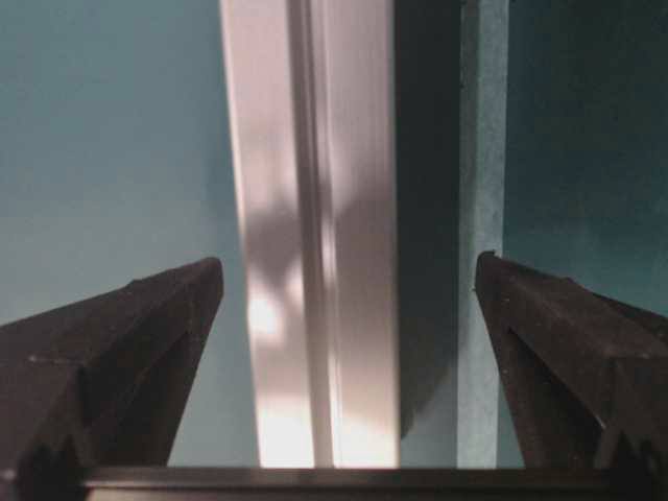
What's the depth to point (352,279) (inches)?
5.0 inches
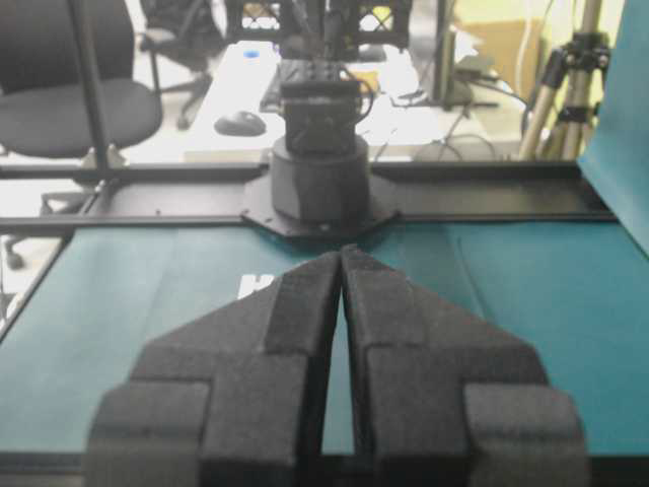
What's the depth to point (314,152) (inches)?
28.9 inches
